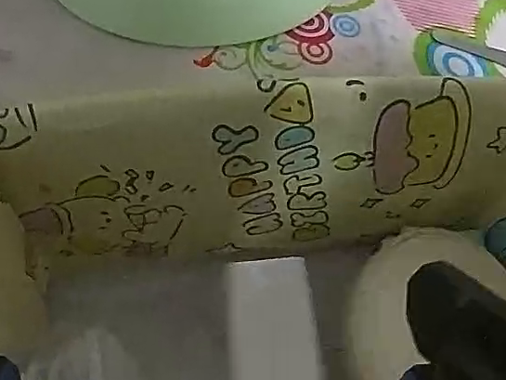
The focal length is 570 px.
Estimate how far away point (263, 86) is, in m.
0.134
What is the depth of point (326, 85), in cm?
13.6
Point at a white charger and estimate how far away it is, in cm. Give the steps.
Location: (276, 337)
Opposite edges: (228, 365), (323, 358)
Size in pixels = sqrt((323 - 228)^2 + (365 - 358)^2) = 95 px
True size ≈ 2.9 cm
Distance from the camera = focal length * true size / size in pixels = 570 * 2.9 / 95 = 17.4 cm
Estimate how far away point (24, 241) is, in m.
0.165
